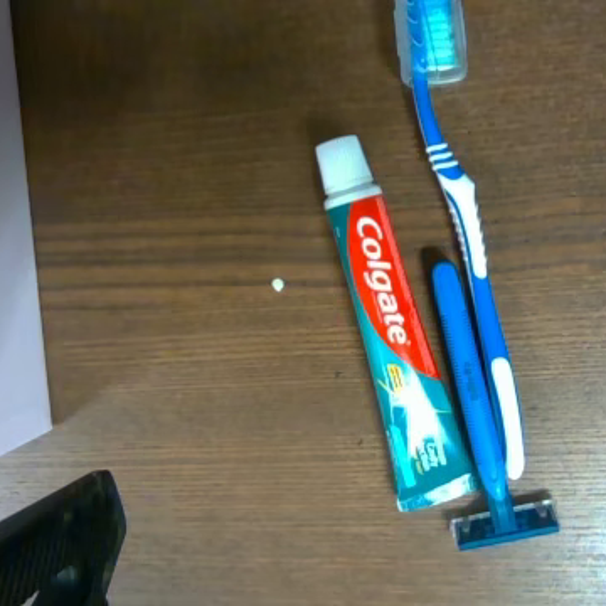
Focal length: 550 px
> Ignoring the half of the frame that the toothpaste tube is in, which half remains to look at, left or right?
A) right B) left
B) left
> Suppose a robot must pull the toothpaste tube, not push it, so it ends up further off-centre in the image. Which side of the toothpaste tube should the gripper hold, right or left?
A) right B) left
A) right
